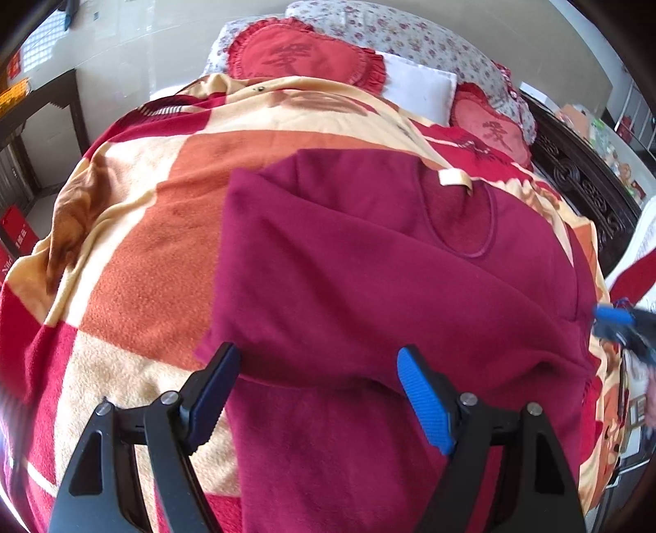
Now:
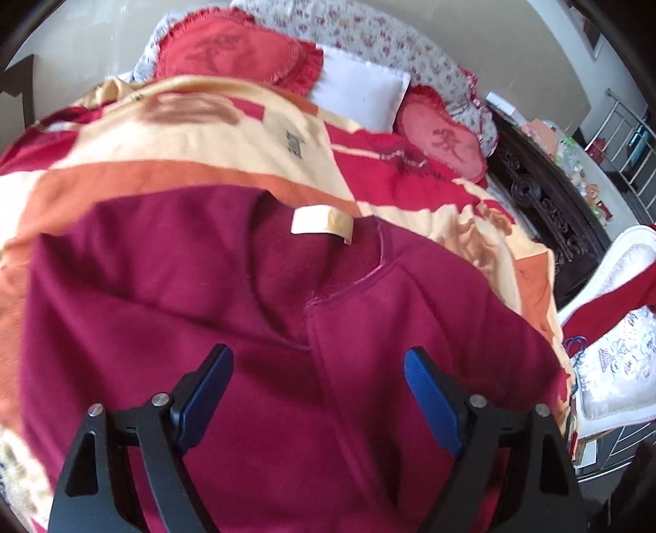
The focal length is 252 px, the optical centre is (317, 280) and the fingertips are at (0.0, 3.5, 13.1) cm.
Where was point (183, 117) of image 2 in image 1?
[318, 106]
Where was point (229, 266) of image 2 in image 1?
[415, 199]
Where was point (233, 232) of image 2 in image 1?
[410, 180]
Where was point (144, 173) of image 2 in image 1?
[316, 139]
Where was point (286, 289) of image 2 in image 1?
[445, 219]
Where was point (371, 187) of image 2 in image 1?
[463, 165]
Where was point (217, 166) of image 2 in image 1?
[370, 141]
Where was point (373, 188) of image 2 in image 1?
[465, 166]
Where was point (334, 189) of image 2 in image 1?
[445, 164]
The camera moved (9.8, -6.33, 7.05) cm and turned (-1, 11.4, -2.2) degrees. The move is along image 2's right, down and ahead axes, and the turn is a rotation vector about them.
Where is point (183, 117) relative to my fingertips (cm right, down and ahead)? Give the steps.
In image 1: (318, 106)
Lens distortion: too large to triangulate
Depth ≈ 19.1 cm
Right of the camera ≈ -13.7 cm
Down from the camera ≈ -16.7 cm
Offset = (right, down, depth) - fingertips = (-13.7, -16.7, 19.1) - (0.0, 3.5, 13.1) = (-13.7, -20.2, 6.0) cm
Between the fingers? no
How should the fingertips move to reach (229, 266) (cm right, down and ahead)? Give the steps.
In image 1: (415, 199)
Lens distortion: too large to triangulate
Depth ≈ 14.3 cm
Right of the camera ≈ -5.2 cm
Down from the camera ≈ -0.8 cm
Offset = (right, down, depth) - fingertips = (-5.2, -0.8, 14.3) - (0.0, 3.5, 13.1) = (-5.2, -4.3, 1.2) cm
Between the fingers? no
